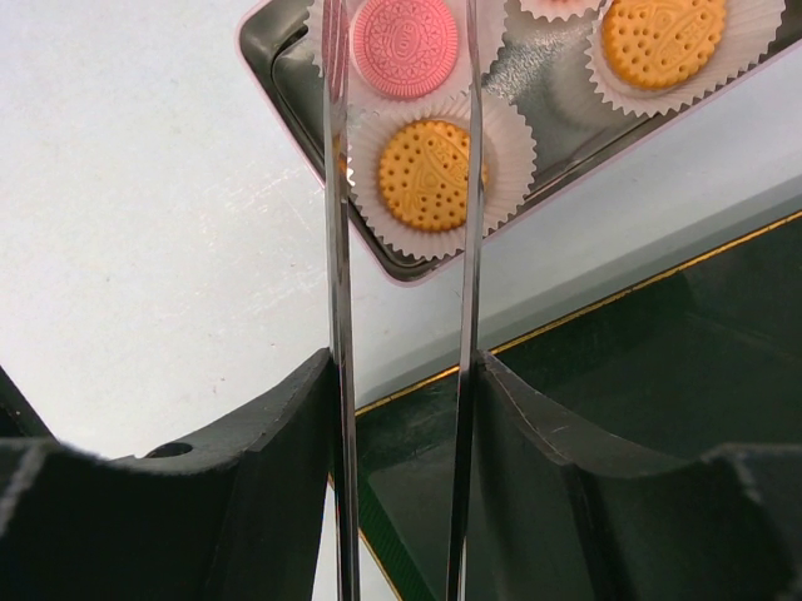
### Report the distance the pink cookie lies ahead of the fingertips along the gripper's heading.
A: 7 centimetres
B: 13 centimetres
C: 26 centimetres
B: 13 centimetres

